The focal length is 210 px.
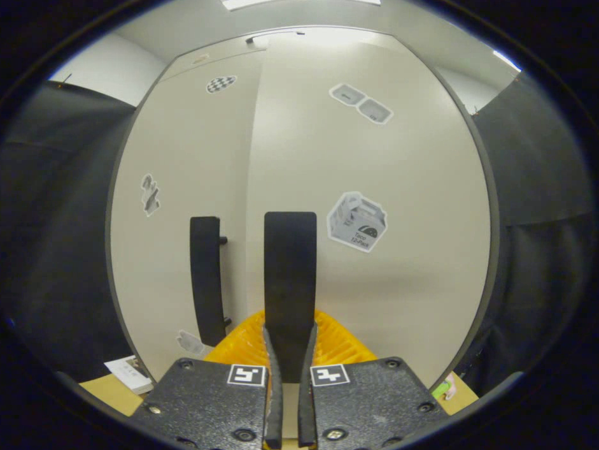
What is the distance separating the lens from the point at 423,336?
0.466ft

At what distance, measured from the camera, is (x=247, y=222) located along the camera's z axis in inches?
6.40

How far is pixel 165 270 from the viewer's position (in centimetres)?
19.4

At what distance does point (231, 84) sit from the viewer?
21.3cm

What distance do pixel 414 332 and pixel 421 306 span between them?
3.1 centimetres

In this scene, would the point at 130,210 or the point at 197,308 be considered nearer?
the point at 197,308

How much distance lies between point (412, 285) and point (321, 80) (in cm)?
25.4

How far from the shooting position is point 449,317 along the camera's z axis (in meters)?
0.14

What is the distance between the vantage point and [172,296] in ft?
0.63

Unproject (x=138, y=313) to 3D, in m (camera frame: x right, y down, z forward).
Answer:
(-0.228, 0.143, 0.196)

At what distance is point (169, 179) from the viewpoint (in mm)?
203

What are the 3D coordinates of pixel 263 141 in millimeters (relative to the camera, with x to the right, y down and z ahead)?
(-31, -85, 168)

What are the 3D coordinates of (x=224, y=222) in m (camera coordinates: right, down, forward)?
(-0.074, -0.004, 0.192)

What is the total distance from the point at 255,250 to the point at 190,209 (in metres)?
0.10

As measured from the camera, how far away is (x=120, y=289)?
19.9cm

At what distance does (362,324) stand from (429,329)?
75 mm

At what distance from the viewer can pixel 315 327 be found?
109 millimetres

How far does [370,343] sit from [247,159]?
0.23 metres

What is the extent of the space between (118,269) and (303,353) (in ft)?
0.92
